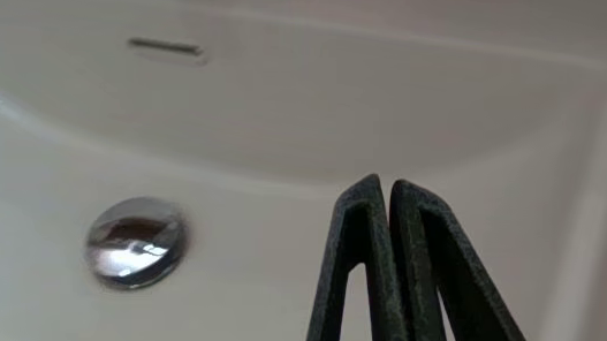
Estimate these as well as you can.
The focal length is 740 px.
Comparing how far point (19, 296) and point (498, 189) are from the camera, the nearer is point (498, 189).
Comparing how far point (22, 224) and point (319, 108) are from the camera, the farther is point (22, 224).
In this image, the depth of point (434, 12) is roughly 429 mm.
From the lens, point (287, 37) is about 460 mm away.
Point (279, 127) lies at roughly 498 mm from the camera.
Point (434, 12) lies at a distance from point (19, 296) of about 332 mm.
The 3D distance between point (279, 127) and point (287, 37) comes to 64 mm.
